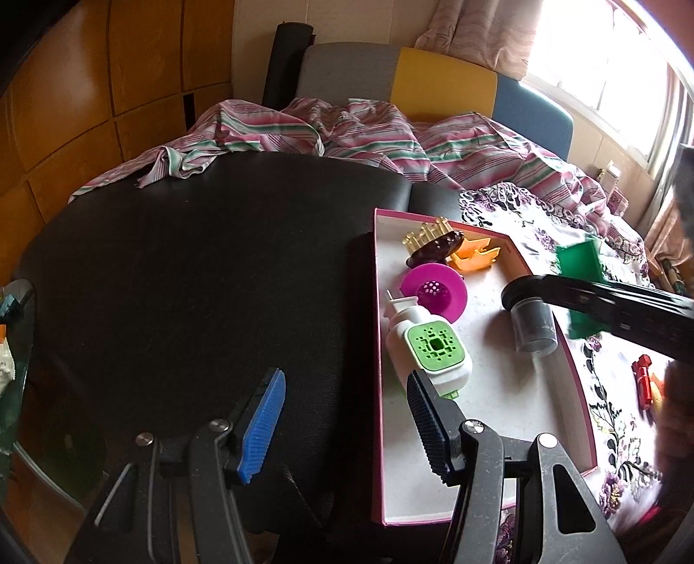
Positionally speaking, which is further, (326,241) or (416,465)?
(326,241)

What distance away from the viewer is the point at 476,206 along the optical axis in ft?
1.34

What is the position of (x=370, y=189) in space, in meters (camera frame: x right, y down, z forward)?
(0.041, -0.183, 0.400)

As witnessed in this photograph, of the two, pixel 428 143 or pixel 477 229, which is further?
pixel 428 143

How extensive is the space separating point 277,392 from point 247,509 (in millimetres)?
99

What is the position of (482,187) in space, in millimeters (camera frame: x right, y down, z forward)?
(351, -296, 570)

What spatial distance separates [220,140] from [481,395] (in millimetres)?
667

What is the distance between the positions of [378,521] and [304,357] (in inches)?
5.12

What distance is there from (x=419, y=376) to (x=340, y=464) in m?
0.09

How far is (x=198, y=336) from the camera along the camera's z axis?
20.2 centimetres

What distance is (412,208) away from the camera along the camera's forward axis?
382mm

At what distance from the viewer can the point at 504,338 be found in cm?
22.1

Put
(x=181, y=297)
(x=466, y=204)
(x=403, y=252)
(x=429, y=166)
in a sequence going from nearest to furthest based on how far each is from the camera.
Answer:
(x=181, y=297)
(x=403, y=252)
(x=466, y=204)
(x=429, y=166)

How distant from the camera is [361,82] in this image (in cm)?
72.1

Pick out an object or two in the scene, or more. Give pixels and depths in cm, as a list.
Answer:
- striped sheet (347, 130): 59.9 cm

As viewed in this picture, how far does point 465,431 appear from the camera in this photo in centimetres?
7.2

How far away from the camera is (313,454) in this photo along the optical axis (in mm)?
155

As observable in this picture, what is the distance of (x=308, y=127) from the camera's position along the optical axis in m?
0.51
